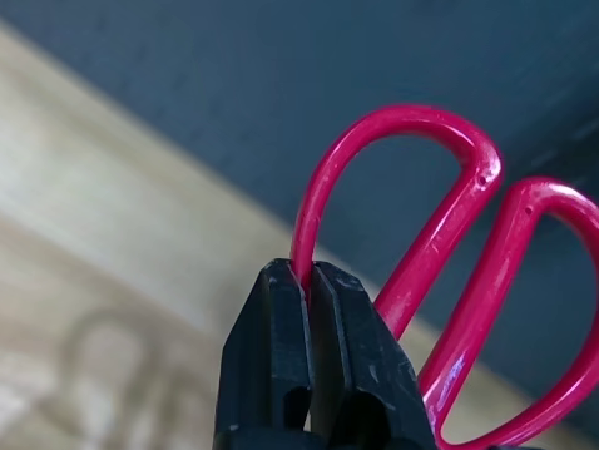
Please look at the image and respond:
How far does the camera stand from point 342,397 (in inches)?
2.93

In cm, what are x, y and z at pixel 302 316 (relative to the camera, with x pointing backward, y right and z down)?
(-9.4, 0.0, 1.8)

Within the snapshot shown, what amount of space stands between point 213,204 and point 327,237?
77 mm

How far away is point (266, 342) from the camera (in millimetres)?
85

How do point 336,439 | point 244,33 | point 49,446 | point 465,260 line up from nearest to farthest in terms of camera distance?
point 336,439 < point 49,446 < point 244,33 < point 465,260

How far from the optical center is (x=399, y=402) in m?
0.07

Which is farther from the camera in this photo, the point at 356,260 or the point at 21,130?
the point at 356,260

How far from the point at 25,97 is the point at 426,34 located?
0.20 meters

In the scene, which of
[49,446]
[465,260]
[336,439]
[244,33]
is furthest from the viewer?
[465,260]

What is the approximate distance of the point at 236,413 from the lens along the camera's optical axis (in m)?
0.07

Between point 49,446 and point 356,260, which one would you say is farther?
point 356,260

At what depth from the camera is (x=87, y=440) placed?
0.18 meters

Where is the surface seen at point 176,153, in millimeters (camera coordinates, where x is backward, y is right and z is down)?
(-290, -73, -42)

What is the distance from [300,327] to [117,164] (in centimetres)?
20.9

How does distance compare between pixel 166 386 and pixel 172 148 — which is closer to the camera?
pixel 166 386

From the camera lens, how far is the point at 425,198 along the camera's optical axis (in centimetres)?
28.8

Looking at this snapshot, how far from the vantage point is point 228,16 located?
0.23 metres

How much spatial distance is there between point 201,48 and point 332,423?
21.2 centimetres

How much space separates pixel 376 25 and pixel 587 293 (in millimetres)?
217

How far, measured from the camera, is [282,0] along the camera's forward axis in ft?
0.74

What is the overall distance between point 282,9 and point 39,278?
161mm

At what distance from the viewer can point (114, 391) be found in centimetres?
19.6

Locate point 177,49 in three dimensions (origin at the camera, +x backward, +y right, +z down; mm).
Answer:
(-247, -61, -87)
